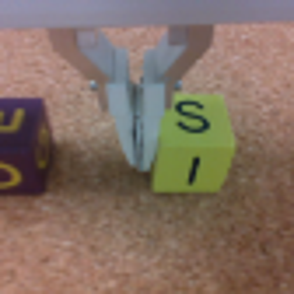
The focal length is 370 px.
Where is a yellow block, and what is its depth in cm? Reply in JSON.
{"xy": [197, 145], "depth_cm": 15.0}
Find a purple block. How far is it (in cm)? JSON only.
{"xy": [26, 141], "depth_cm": 15.8}
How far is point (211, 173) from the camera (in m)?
0.165
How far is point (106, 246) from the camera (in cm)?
16.3
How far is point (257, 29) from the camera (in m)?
0.279
